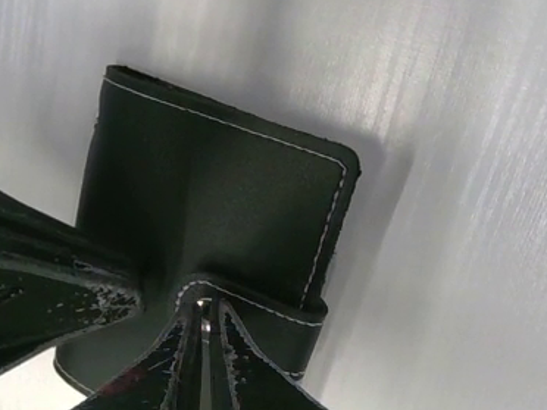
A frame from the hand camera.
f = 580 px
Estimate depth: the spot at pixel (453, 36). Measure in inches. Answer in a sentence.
The spot at pixel (453, 36) is at a depth of 5.5 in.
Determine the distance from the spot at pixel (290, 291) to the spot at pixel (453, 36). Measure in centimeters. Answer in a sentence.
The segment joining the spot at pixel (290, 291) and the spot at pixel (453, 36) has a length of 7.4 cm.
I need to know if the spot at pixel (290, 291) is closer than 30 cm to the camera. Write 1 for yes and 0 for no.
1
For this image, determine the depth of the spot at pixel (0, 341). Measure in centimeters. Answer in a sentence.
Looking through the camera, the spot at pixel (0, 341) is about 14.6 cm away.
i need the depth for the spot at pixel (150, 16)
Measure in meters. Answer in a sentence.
The spot at pixel (150, 16) is at a depth of 0.166 m.
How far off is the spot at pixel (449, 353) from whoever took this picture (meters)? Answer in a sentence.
Looking through the camera, the spot at pixel (449, 353) is about 0.155 m away.
